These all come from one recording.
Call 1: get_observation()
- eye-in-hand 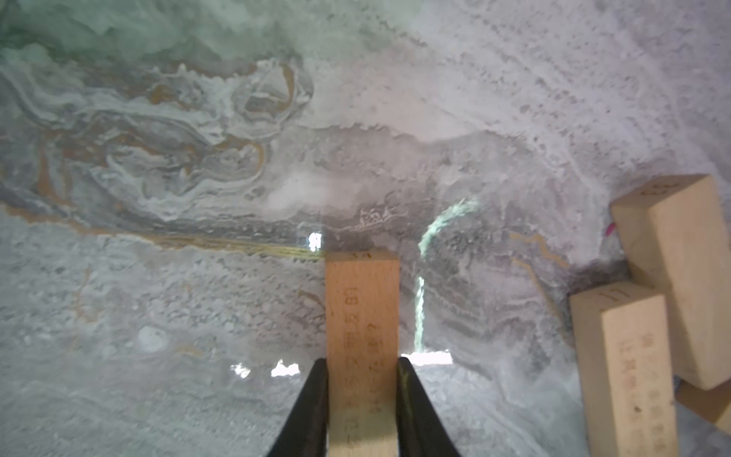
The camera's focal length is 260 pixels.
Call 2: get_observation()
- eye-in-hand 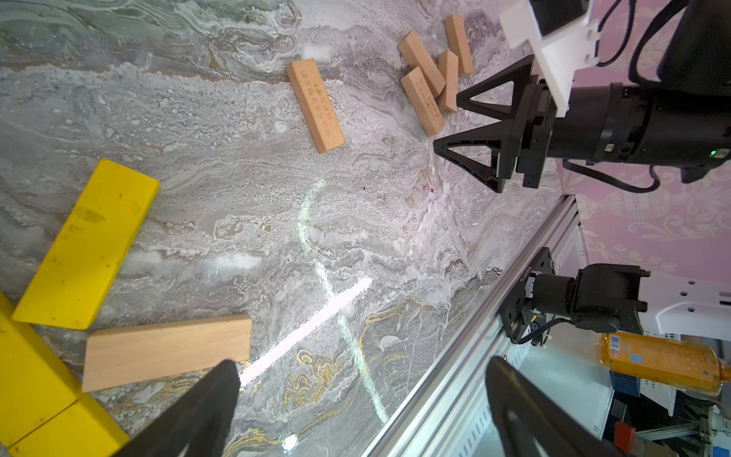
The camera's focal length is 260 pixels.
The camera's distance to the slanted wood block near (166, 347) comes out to 16.6 centimeters.
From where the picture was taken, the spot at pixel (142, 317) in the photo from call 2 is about 17.1 centimeters away.
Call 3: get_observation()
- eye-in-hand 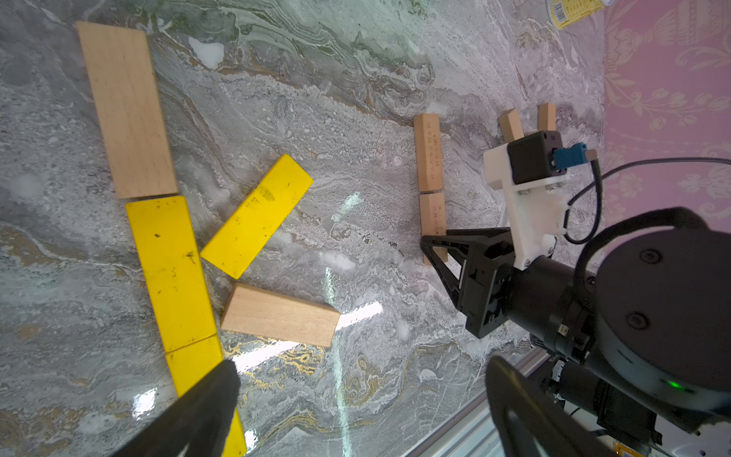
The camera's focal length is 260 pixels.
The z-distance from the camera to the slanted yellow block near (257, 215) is 18.6 centimeters.
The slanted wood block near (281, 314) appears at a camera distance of 19.8 centimeters.
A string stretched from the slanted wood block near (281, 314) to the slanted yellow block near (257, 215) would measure 7.4 centimeters.
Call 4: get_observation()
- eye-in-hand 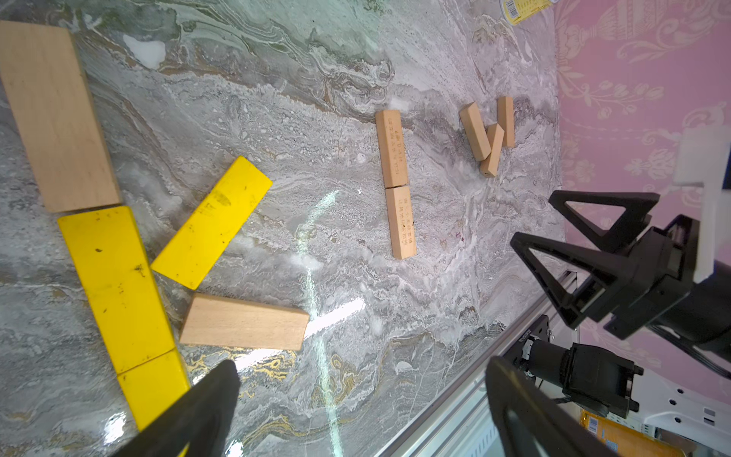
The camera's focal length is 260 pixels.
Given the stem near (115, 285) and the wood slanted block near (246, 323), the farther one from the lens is the wood slanted block.
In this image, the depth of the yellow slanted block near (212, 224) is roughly 17.8 centimeters.
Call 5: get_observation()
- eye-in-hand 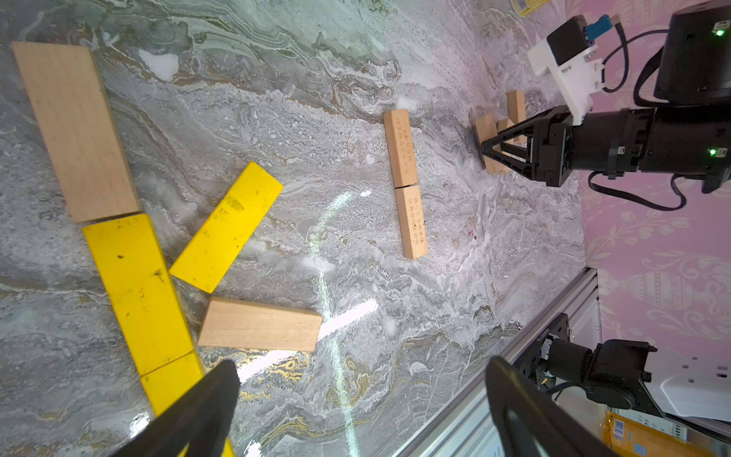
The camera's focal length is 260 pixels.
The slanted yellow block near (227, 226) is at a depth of 18.3 centimeters.
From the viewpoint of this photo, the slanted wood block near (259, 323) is 19.5 centimeters away.
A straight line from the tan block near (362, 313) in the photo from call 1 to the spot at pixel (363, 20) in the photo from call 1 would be 9.3 centimeters long.
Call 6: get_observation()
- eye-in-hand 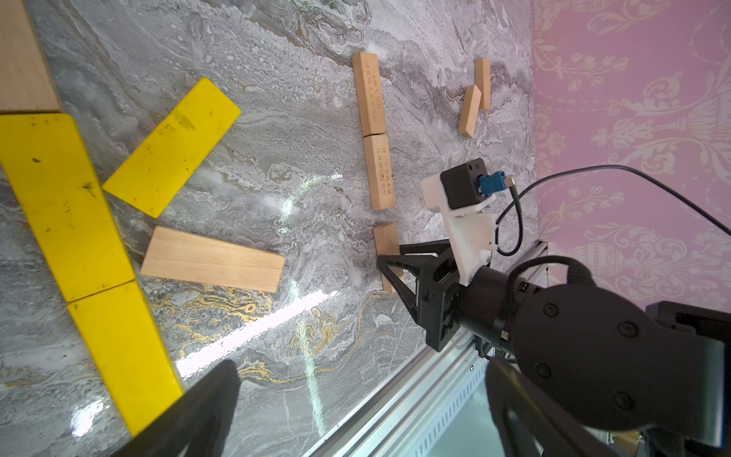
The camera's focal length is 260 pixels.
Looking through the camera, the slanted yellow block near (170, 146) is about 16.2 centimeters away.
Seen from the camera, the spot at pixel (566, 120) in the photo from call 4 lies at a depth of 61.9 centimeters.
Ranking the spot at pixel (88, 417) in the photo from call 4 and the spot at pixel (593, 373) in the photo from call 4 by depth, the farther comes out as the spot at pixel (593, 373) in the photo from call 4.
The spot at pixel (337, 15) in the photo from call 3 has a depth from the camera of 22.6 centimeters.
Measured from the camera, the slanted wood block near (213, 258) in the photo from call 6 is 18.0 centimeters away.
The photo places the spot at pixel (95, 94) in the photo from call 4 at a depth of 15.4 centimeters.
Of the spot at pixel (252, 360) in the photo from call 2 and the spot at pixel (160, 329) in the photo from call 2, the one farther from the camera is the spot at pixel (252, 360) in the photo from call 2.
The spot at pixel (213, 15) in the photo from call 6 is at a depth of 18.6 centimeters.
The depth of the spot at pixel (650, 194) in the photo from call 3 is 54.8 centimeters.
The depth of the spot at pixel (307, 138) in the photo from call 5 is 23.0 centimeters.
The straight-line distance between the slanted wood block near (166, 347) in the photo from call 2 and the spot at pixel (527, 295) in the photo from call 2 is 50.8 centimeters.
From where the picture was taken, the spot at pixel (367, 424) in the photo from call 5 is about 26.9 centimeters away.
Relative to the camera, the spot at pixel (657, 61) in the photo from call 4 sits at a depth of 49.3 centimeters.
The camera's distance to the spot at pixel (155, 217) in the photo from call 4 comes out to 17.1 centimeters.
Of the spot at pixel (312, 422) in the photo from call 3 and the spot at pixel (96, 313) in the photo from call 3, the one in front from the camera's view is the spot at pixel (96, 313) in the photo from call 3.
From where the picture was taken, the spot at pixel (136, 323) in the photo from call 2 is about 16.9 centimeters away.
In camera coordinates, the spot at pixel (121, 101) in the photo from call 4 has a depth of 16.0 centimeters.
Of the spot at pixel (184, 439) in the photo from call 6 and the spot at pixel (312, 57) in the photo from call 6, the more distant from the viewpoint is the spot at pixel (312, 57) in the photo from call 6.
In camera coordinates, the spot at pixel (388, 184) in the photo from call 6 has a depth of 28.7 centimeters.
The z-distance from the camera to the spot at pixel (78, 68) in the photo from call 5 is 14.2 centimeters.
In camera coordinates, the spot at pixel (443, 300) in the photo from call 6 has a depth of 20.6 centimeters.
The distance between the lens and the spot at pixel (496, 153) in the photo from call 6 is 48.6 centimeters.
